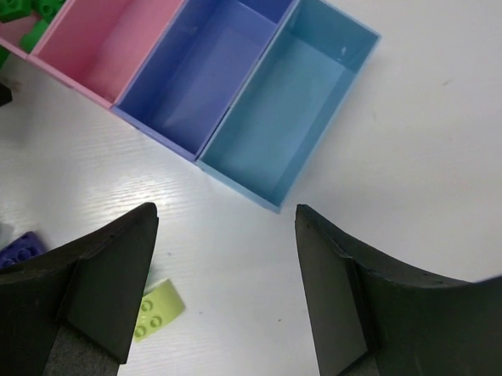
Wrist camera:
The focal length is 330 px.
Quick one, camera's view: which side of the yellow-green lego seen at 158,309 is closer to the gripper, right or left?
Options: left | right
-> right
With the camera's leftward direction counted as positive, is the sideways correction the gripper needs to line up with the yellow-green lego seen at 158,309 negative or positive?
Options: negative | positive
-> positive
